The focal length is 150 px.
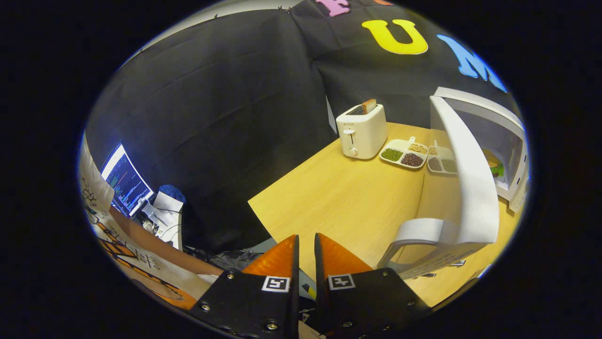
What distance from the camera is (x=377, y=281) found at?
0.056 metres

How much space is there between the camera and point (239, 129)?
65.6 cm

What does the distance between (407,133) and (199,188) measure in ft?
3.379

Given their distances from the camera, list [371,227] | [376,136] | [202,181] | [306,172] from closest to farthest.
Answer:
[371,227] < [376,136] < [306,172] < [202,181]

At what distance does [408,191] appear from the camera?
31.8cm

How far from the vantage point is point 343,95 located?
2.594ft

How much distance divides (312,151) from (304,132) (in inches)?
5.78

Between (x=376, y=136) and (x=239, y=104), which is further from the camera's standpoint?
(x=239, y=104)

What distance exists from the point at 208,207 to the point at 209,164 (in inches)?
10.99

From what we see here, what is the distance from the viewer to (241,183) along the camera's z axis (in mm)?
770

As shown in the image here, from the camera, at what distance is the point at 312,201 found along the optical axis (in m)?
0.420

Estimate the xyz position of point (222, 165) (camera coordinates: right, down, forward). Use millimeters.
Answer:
(-402, -60, 675)

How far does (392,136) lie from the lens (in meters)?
0.555

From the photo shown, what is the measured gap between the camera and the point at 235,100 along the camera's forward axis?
1.909ft

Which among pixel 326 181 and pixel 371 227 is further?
pixel 326 181

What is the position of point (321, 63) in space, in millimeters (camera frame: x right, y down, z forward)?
(103, -792, 695)

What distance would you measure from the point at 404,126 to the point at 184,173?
1.087 meters
